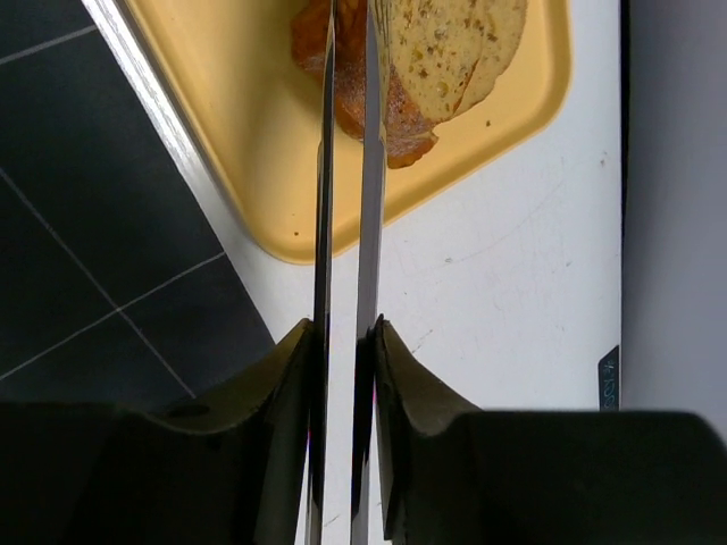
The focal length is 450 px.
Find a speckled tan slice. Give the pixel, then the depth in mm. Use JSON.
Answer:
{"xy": [454, 45], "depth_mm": 204}

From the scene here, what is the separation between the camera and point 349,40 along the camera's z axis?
0.594 feet

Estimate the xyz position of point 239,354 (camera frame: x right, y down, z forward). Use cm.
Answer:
(-6.4, 3.9, 22.9)

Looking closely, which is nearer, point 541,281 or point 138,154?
point 138,154

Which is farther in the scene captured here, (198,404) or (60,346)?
(60,346)

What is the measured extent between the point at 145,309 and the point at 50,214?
0.177 ft

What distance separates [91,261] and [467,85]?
0.619 feet

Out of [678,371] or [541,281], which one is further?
[678,371]

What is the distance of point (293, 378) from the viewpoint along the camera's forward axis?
0.329ft

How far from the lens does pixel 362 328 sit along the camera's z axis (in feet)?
0.440

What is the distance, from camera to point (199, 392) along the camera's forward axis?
0.226 m

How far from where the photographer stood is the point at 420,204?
0.815 feet

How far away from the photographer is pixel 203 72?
0.180m

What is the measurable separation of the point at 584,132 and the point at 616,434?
335mm

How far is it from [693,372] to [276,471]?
453mm

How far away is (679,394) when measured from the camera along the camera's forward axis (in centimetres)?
42.3

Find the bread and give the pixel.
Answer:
(392,125)

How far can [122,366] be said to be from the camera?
0.664 ft

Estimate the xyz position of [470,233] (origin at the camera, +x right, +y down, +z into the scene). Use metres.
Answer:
(0.070, -0.030, 0.292)
